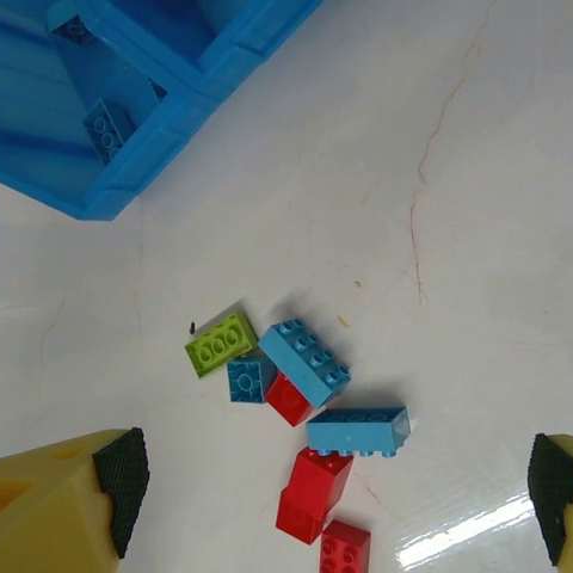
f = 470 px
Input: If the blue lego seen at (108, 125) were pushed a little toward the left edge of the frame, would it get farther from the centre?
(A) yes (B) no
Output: (A)
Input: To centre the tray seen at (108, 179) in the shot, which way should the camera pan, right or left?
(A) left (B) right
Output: (A)
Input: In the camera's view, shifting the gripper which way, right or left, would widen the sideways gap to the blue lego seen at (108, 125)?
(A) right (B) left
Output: (A)
